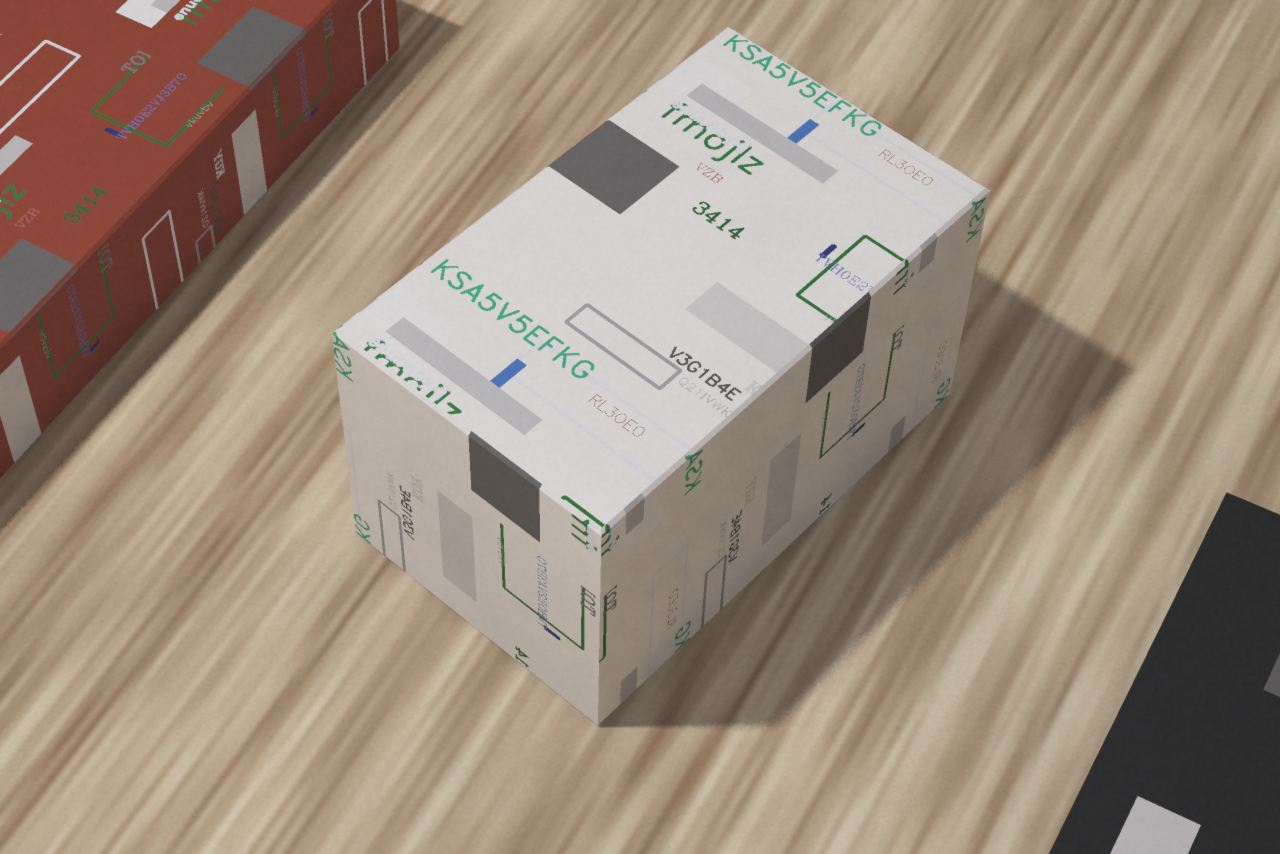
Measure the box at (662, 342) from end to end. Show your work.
Physical size ~ 13.5 cm
Edge pixels: (413, 577), (890, 128)
Size in pixels = sqrt((890 - 413)**2 + (577 - 128)**2) = 655 px
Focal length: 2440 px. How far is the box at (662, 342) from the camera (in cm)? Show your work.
Distance = focal length * physical size / size in pixels = 2440 * 13.5 / 655 = 50.3 cm
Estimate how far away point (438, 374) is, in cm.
45.9
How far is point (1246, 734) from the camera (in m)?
0.482
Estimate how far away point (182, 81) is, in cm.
55.2
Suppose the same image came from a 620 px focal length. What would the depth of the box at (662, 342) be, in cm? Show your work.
Distance = focal length * physical size / size in pixels = 620 * 13.5 / 655 = 12.8 cm
